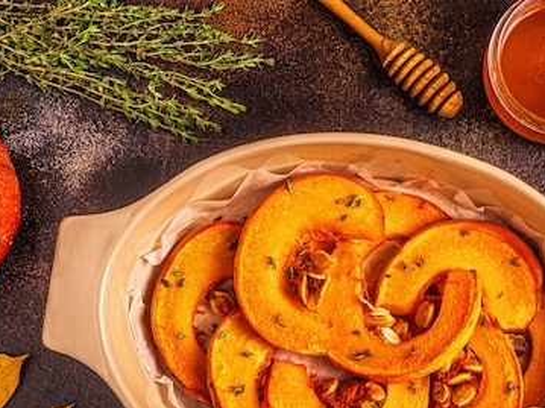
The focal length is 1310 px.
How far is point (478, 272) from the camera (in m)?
0.694
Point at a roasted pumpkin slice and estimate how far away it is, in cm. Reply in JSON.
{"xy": [299, 255], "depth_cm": 69.3}
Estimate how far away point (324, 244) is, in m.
0.698
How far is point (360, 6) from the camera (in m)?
0.738
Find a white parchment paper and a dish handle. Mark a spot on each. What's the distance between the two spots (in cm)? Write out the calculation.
White parchment paper: pixel (374, 178), depth ≈ 70.2 cm
Dish handle: pixel (81, 287), depth ≈ 65.8 cm
Gap in the image plane ≈ 15.8 cm
Depth gap = 70.2 − 65.8 = 4.4 cm
Distance = √(gap in the image plane² + depth gap²) = √(15.8² + 4.4²) = 16.4 cm
